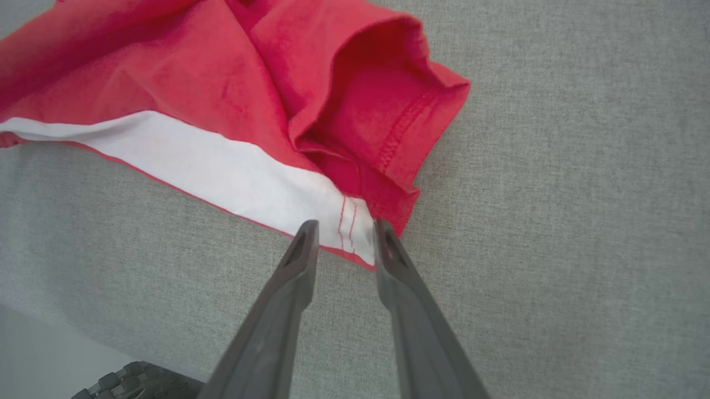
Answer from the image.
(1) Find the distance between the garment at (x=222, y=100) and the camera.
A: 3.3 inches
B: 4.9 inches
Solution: B
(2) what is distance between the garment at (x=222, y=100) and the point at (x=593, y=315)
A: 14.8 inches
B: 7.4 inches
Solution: B
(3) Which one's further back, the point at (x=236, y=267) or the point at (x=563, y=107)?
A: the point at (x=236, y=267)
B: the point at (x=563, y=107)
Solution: A
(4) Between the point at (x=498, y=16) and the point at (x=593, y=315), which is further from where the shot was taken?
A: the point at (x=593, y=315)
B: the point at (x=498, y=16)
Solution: B
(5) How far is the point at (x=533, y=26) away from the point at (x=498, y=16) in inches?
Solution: 0.7 inches
